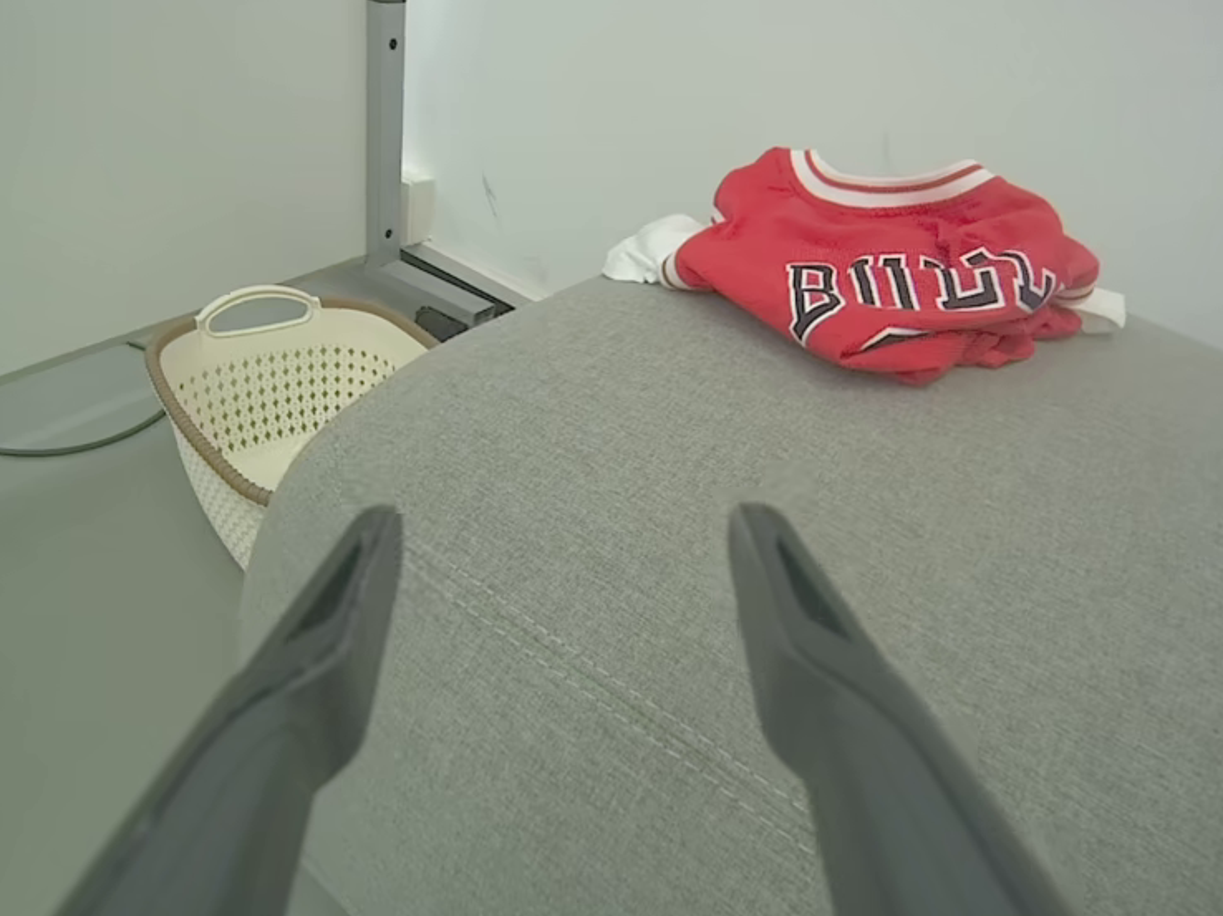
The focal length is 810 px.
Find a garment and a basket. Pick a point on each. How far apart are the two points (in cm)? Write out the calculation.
Garment: pixel (918, 272), depth ≈ 36.9 cm
Basket: pixel (256, 385), depth ≈ 79.4 cm
Offset in the image plane ≈ 46.3 cm
Depth offset = 79.4 - 36.9 = 42.5 cm
Distance = sqrt(offset in the image plane^2 + depth offset^2) = sqrt(46.3^2 + 42.5^2) = 62.8 cm
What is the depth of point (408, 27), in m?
0.99
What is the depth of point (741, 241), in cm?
43.7
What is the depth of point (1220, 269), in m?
0.62
